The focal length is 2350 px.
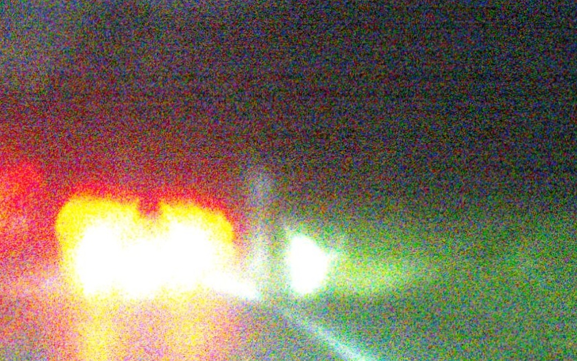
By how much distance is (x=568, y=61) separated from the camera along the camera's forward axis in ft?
154

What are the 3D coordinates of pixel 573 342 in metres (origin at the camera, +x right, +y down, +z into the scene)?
(3.70, 2.09, 30.49)

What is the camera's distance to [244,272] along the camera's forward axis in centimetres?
3265

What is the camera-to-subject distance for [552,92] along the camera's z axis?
46907mm

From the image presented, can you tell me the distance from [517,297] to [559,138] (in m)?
7.81

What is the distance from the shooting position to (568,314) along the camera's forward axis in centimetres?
3451

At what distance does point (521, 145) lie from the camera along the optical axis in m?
48.5

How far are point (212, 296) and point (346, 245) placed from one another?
1116 cm

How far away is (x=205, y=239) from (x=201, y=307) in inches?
38.9

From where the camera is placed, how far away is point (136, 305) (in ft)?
107

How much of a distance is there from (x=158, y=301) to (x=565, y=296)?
7.31 meters

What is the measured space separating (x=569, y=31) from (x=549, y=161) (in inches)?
104

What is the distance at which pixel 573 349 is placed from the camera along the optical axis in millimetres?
29066

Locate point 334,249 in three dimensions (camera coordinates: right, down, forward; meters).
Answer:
(0.85, 1.28, 43.80)

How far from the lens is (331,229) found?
43741 mm

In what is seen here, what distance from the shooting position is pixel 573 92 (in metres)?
46.7

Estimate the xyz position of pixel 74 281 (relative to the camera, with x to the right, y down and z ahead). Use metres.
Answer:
(-2.98, 1.40, 32.58)
